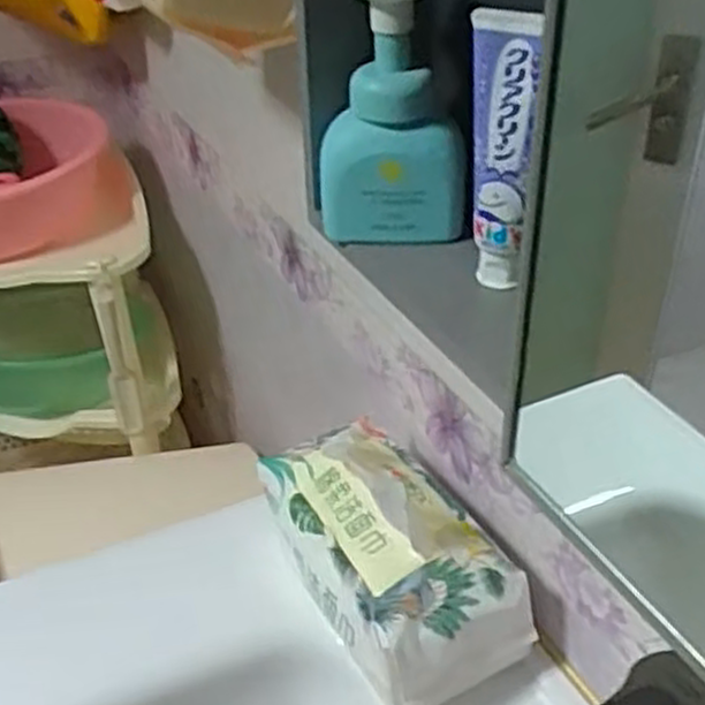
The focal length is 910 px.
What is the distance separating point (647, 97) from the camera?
3.570 ft

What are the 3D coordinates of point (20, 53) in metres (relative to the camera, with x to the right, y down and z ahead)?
(-0.462, -0.413, 1.322)

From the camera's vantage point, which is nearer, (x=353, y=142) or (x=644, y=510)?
(x=353, y=142)

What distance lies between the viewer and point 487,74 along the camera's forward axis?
45.0 centimetres

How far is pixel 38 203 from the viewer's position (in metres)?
1.06

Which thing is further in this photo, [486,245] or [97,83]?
[97,83]

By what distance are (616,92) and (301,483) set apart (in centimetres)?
68.4

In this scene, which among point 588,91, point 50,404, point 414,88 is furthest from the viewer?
point 50,404

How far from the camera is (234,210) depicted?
40.82 inches

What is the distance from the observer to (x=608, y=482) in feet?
2.57

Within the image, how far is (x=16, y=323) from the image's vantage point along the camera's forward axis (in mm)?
1438

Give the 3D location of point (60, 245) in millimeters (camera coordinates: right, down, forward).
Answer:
(-372, -134, 1187)

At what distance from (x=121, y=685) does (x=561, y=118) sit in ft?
2.71

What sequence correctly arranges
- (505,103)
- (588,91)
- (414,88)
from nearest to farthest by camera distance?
1. (505,103)
2. (414,88)
3. (588,91)

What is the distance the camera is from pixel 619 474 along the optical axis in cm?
78.5

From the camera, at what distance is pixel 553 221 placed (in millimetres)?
1265

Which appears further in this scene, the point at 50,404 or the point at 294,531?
the point at 50,404

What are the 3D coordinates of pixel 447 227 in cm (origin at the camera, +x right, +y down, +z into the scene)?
(5.4, -7.0, 52.9)

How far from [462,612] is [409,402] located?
22.0cm

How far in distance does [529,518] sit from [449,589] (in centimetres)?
8.5

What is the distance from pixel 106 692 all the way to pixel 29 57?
0.97m

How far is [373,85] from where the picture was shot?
50.0cm

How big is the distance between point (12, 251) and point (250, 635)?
0.66m
